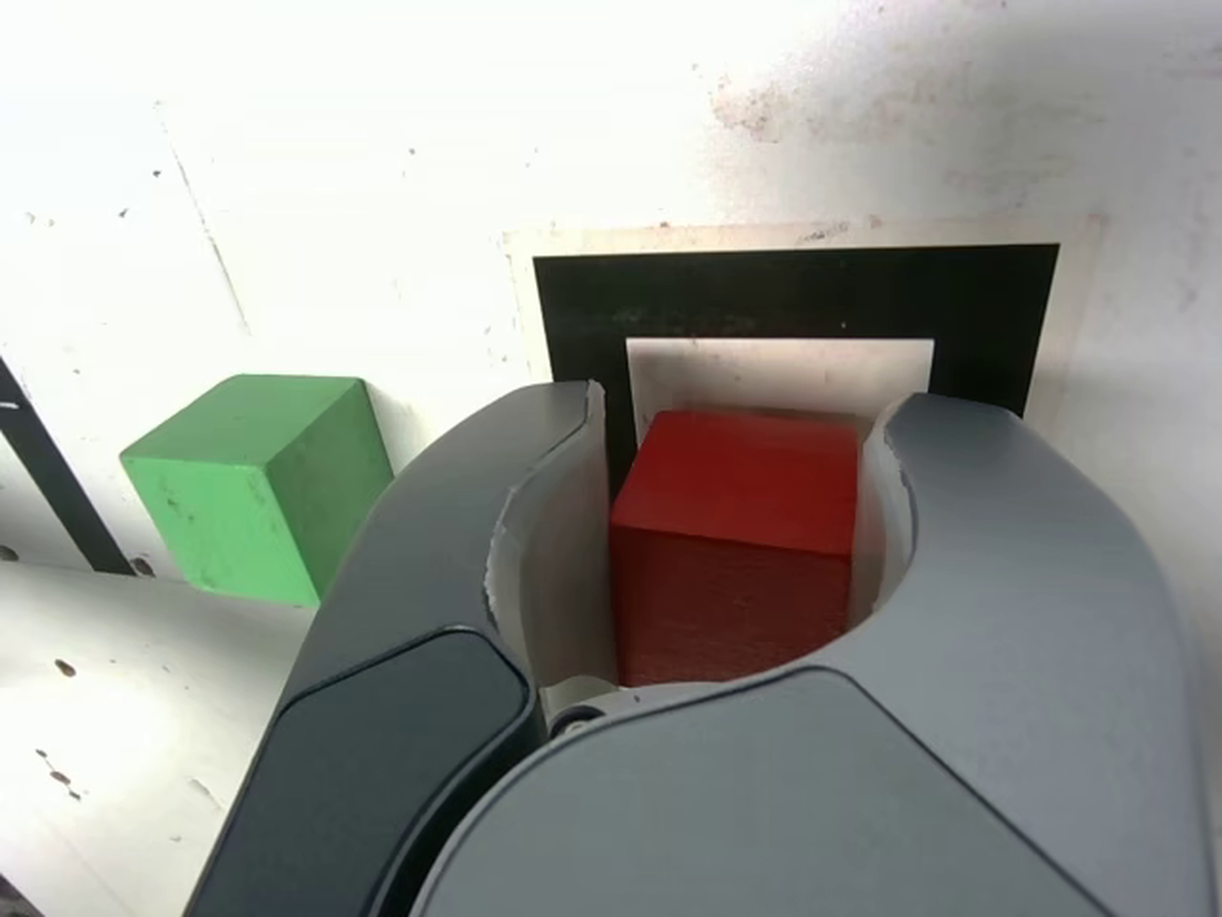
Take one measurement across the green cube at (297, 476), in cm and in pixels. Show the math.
Real size ~ 5.5 cm
Edge pixels: (170, 547), (377, 432)
Size in pixels = sqrt((377 - 170)**2 + (547 - 432)**2) = 237 px
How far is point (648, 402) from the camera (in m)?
0.167
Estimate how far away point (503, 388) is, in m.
0.175
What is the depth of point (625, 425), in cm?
17.2
